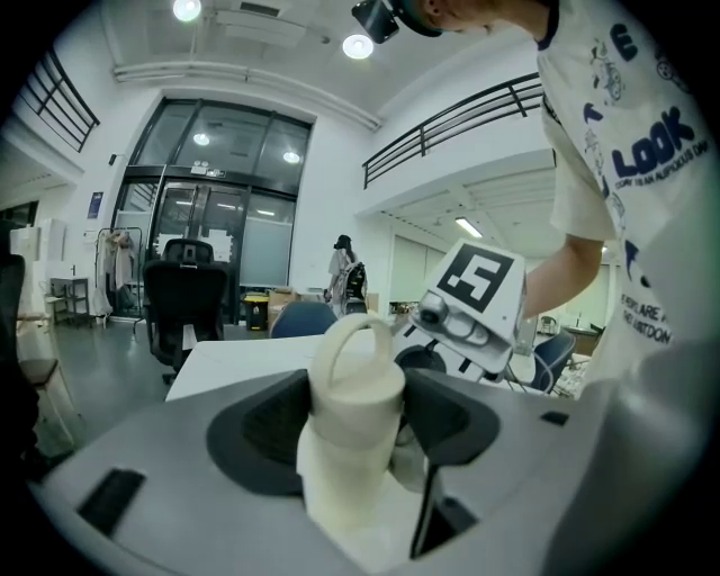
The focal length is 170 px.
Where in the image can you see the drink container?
[350,411]

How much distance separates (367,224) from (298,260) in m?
1.695

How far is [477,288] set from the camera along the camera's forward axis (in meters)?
0.122

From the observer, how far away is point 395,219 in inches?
157.13

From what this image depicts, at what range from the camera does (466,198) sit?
2.228 m

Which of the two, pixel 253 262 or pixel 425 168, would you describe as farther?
pixel 253 262

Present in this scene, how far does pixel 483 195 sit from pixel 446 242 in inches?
124.10

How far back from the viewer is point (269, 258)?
284.6 cm

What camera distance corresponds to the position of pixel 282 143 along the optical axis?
2678mm

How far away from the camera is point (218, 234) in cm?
231.3

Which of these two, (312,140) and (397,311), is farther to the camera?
(397,311)

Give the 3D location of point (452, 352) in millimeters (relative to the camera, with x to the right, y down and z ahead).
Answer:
(87, 60, 137)

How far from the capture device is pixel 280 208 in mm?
2873

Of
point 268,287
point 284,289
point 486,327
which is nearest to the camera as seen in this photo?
point 486,327

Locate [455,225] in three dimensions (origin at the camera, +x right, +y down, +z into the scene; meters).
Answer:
(2.424, -1.541, 3.720)

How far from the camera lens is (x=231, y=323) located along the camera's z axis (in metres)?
2.528

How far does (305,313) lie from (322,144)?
143.68 inches

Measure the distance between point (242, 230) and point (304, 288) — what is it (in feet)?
4.967
